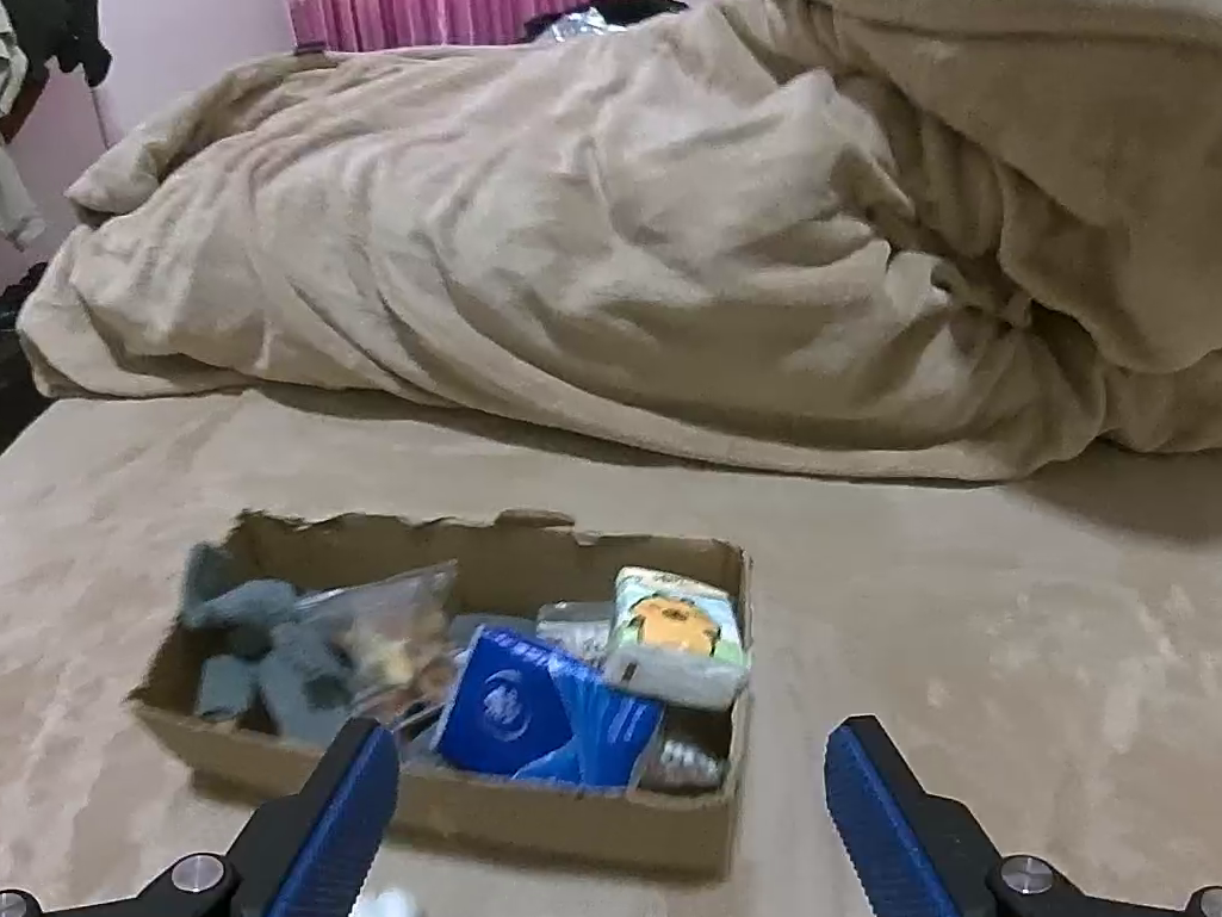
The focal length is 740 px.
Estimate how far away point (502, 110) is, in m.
0.541
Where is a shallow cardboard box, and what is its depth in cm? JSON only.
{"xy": [519, 564], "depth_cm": 32.7}
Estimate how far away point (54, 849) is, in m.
0.268
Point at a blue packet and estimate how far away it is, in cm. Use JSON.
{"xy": [533, 716], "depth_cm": 25.7}
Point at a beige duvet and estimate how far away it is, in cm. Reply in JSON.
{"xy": [930, 215], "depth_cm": 39.0}
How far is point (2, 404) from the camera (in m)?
1.052
